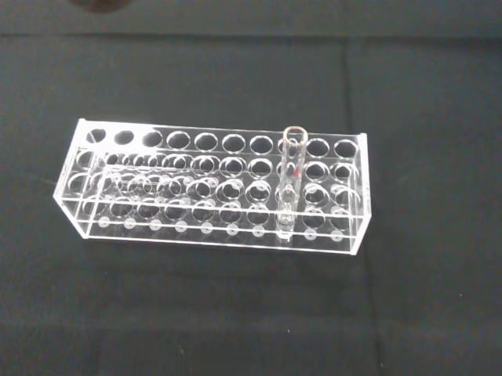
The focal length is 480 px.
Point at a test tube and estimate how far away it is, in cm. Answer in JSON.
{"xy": [295, 136], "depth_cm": 33.1}
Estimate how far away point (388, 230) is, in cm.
44.4
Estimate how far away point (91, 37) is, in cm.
58.5
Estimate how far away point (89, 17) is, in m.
0.605
